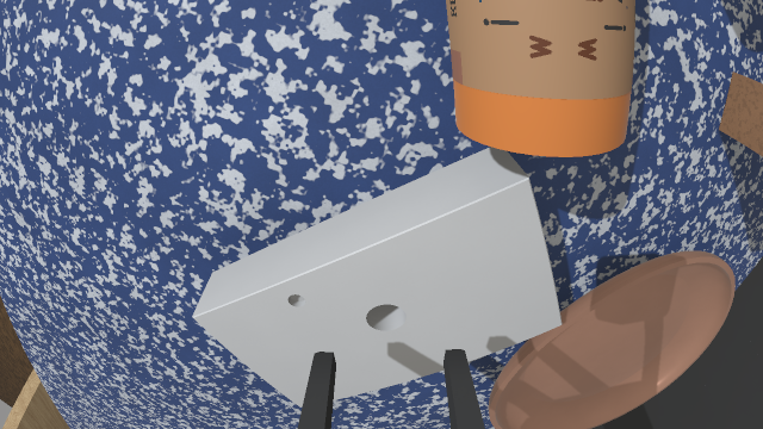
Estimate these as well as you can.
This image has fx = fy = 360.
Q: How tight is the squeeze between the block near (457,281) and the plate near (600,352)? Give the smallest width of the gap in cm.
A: roughly 1.1 centimeters
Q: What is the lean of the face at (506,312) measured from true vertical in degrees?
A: roughly 90 degrees
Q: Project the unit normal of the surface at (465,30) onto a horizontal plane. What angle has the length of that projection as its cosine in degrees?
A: roughly 20 degrees
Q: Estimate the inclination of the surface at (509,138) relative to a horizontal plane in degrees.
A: roughly 44 degrees
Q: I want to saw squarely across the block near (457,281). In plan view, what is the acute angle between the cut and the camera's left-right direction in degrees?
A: roughly 67 degrees
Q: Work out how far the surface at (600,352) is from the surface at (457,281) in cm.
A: roughly 17.2 centimeters
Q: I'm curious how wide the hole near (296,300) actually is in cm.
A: roughly 0.7 centimeters
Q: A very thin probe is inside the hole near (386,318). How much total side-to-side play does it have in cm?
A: roughly 1.6 centimeters
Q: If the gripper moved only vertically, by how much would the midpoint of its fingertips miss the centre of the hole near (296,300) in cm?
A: roughly 3.6 centimeters
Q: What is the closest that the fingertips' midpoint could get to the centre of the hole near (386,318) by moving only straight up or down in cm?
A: roughly 0.6 centimeters
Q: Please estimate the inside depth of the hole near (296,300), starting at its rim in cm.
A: roughly 0.3 centimeters
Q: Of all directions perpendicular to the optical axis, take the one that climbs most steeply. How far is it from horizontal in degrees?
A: roughly 32 degrees
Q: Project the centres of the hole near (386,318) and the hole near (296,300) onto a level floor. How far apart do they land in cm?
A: roughly 3.7 centimeters
